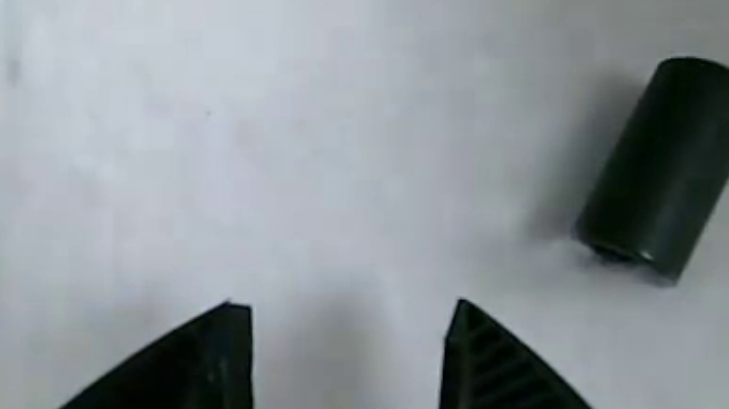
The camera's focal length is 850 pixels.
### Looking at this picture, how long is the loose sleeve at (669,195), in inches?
1.4 in.

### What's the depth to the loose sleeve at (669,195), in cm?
13.3 cm.

